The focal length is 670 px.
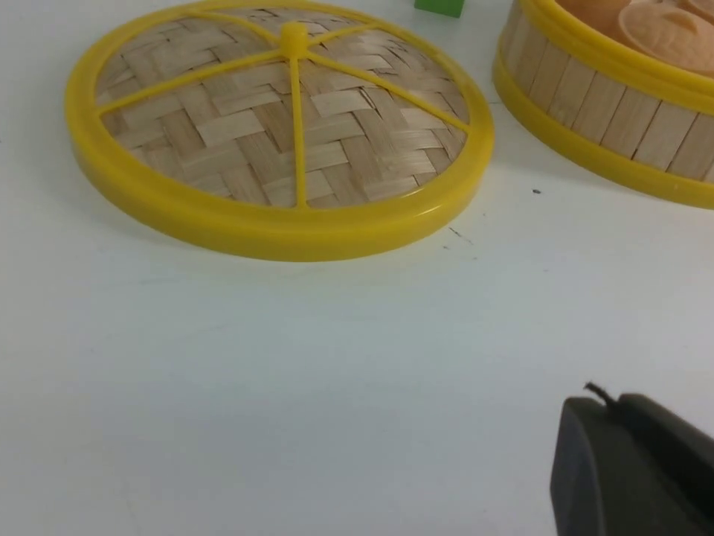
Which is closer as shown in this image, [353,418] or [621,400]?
[621,400]

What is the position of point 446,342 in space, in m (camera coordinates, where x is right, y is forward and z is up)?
(0.036, 0.269, -0.030)

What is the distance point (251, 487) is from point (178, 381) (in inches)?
1.90

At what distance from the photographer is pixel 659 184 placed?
1.191ft

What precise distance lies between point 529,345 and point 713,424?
0.240ft

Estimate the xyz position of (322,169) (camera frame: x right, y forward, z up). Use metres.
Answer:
(-0.016, 0.301, 0.044)

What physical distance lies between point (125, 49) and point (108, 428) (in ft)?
0.704

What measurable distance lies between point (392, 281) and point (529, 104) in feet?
0.551

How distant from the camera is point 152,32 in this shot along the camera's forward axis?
363mm

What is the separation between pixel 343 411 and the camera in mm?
237

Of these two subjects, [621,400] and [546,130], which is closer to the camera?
[621,400]

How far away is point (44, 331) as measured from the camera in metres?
0.243

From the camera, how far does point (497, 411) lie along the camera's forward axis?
0.248 metres

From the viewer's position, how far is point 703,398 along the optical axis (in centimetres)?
26.8

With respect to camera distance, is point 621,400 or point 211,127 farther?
point 211,127

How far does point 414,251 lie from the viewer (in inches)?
12.02

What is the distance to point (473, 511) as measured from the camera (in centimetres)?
21.8
